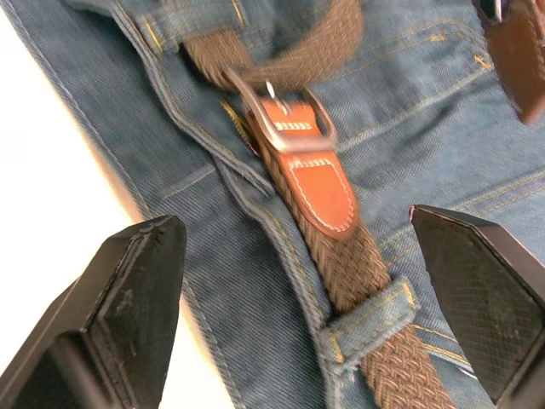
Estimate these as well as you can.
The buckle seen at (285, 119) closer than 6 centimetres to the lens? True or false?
false

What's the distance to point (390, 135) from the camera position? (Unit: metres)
Close to 0.147 metres.

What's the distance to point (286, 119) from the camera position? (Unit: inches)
Roughly 4.7 inches.

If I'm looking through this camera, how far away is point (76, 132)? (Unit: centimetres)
It's about 13.6 centimetres away.

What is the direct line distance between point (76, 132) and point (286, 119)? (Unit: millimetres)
~88 millimetres

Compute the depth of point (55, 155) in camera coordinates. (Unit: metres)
About 0.131 metres.

